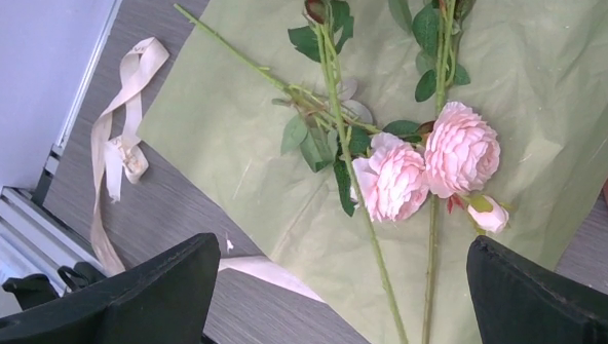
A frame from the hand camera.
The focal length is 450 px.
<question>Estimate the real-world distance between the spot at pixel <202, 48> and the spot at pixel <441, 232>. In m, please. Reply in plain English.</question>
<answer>The spot at pixel <441, 232> lies at a distance from the spot at pixel <202, 48> of about 0.357 m.</answer>
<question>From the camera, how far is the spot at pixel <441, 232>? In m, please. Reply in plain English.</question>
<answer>The distance between the camera and the spot at pixel <441, 232> comes out to 0.378 m.</answer>
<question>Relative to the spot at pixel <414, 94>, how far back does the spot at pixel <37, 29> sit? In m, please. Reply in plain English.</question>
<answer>The spot at pixel <37, 29> is farther from the camera than the spot at pixel <414, 94> by 0.255 m.</answer>
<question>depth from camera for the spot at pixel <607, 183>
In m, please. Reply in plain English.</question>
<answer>The spot at pixel <607, 183> appears at a camera distance of 0.300 m.</answer>
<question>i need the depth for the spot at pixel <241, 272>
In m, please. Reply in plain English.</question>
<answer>The camera sees the spot at pixel <241, 272> at a depth of 0.478 m.</answer>
